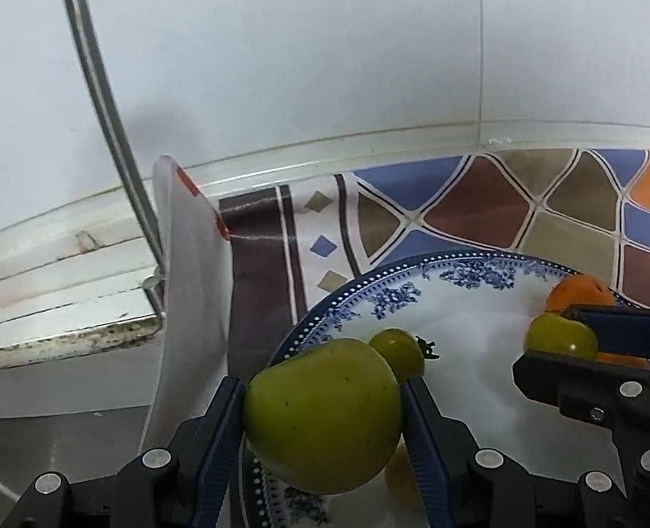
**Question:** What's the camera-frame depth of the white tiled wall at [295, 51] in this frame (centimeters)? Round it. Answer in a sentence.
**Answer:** The white tiled wall at [295, 51] is at a depth of 22 centimeters.

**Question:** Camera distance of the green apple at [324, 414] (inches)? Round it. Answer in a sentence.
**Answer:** Relative to the camera, the green apple at [324, 414] sits at a depth of 4 inches.

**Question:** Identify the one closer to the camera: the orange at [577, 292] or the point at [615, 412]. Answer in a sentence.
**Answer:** Between the point at [615, 412] and the orange at [577, 292], the nearer to the camera turns out to be the point at [615, 412].

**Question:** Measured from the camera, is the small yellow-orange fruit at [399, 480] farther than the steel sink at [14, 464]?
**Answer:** no

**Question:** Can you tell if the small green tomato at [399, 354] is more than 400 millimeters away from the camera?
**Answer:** no

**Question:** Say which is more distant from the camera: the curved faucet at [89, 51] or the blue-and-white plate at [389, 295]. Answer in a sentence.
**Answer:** Comparing the blue-and-white plate at [389, 295] and the curved faucet at [89, 51], the more distant object is the blue-and-white plate.

